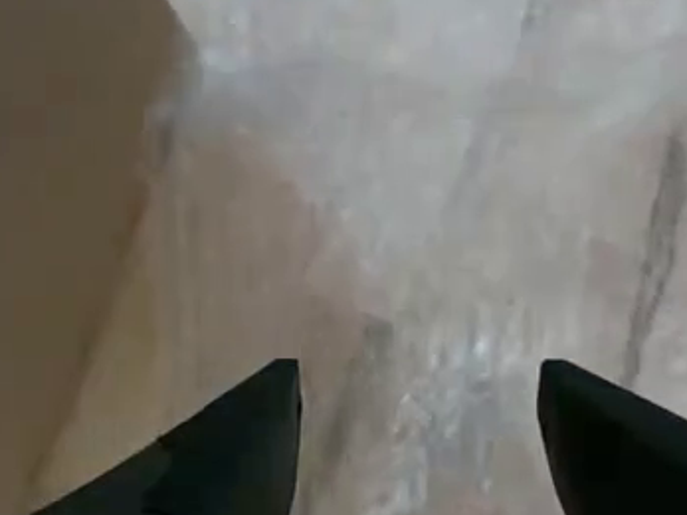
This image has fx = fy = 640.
The scene depth at point <74, 294> is 19.0cm.
The camera sees point <422, 315> at a depth of 20.4cm.
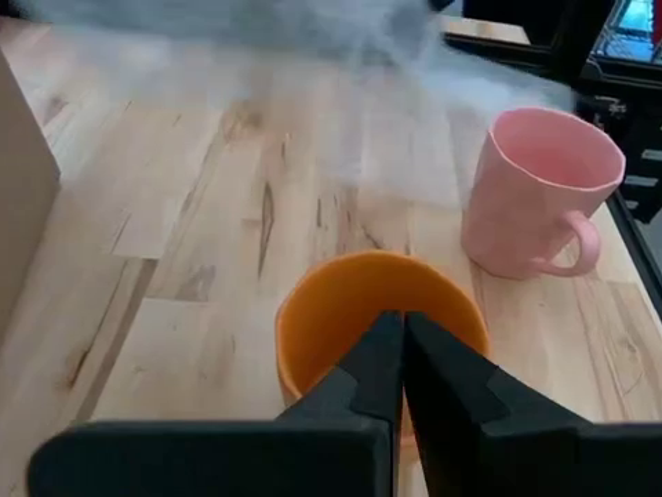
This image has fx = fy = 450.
The scene depth at the pink mug located at <534, 195> is 27.2cm.
The camera sees point <535, 76> at a depth of 54.6cm.
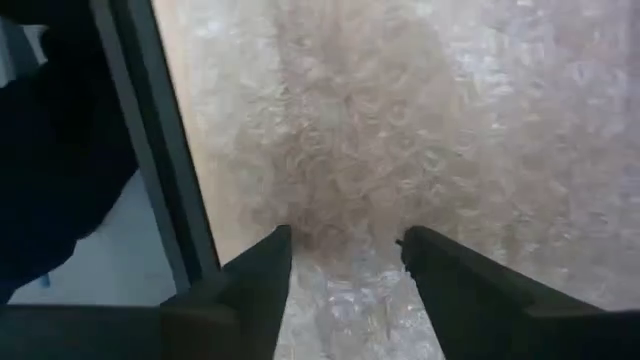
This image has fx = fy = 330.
The scene depth at the bubble wrap located at <401, 130> is 9.0cm.
The camera sees point <432, 36> at a depth of 8.2cm.
